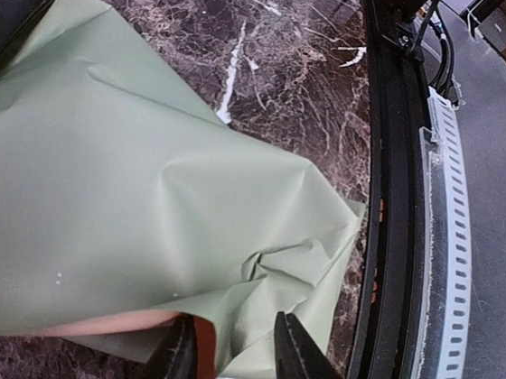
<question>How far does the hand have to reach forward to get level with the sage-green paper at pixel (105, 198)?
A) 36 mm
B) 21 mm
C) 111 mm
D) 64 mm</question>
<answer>A</answer>
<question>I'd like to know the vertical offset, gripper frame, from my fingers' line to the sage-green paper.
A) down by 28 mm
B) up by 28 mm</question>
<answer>B</answer>
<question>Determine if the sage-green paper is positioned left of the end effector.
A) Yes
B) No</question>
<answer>A</answer>
